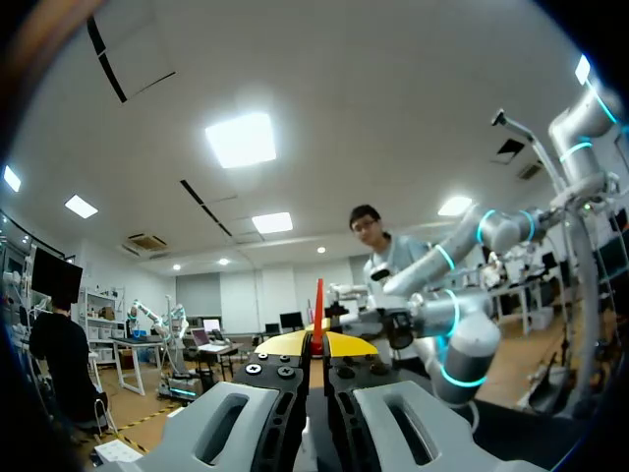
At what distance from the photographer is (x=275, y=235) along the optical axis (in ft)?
12.956

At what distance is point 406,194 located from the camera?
10.370ft

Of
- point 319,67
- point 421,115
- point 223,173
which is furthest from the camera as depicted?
point 223,173

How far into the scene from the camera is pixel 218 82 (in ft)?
3.537

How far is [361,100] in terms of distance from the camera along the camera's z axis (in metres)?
1.503

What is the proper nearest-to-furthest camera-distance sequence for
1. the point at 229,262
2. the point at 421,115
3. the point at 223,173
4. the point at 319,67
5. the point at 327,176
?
the point at 319,67
the point at 421,115
the point at 223,173
the point at 327,176
the point at 229,262

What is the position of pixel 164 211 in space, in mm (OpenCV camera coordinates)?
(-2255, -456, 2410)

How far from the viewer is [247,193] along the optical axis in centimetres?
254.0

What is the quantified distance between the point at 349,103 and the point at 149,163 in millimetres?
2110

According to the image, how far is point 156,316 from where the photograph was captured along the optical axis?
6.425ft

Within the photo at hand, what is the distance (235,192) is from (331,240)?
233.2cm

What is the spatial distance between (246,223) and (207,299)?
10.233 ft

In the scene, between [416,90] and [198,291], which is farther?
[198,291]

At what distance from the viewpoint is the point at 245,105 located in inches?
54.00

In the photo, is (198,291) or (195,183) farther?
(198,291)

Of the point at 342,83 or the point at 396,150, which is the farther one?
the point at 396,150

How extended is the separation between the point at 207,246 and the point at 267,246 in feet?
4.190

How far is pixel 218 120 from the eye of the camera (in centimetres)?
142.7

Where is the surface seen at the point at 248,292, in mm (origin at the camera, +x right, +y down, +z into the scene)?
(-1830, 1276, 5063)

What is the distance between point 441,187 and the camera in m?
3.041

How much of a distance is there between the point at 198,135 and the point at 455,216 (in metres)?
5.330

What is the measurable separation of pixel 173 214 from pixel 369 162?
283.4 centimetres

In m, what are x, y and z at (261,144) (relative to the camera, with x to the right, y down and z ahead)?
(-0.537, -0.931, 1.751)
